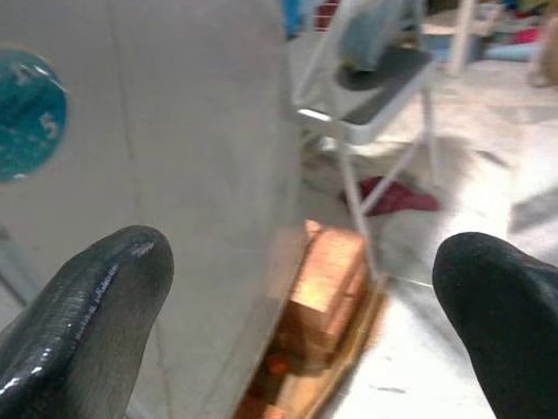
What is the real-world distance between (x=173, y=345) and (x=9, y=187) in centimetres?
25.0

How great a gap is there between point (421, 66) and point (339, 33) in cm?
34.0

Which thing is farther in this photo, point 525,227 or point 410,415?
point 525,227

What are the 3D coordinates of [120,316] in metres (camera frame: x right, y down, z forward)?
(-0.027, 0.018, 0.072)

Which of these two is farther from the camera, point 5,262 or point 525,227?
point 525,227

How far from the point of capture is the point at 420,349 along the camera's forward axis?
88.3 centimetres

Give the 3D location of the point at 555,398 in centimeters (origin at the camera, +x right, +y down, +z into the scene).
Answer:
(4.3, 2.9, 6.5)

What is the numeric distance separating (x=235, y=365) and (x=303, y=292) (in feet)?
0.748

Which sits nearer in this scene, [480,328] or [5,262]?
[480,328]

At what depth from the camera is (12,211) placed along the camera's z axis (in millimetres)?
257

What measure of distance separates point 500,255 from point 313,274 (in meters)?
0.749

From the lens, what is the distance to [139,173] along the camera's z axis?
0.354 metres

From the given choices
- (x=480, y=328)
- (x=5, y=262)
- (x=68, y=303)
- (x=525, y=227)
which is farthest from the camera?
(x=525, y=227)

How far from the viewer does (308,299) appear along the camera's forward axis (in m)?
0.782

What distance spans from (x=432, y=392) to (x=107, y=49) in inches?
31.75

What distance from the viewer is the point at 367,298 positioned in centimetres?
93.5

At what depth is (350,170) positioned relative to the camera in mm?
868

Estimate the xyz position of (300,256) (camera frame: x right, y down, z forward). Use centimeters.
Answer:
(3.9, 9.1, 81.8)

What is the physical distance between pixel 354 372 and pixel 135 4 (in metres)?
0.772

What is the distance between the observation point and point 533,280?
7.2cm

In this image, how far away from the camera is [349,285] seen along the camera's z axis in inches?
33.49

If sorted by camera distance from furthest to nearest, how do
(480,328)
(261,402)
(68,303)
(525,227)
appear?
(525,227)
(261,402)
(480,328)
(68,303)

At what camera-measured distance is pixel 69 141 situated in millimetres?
286
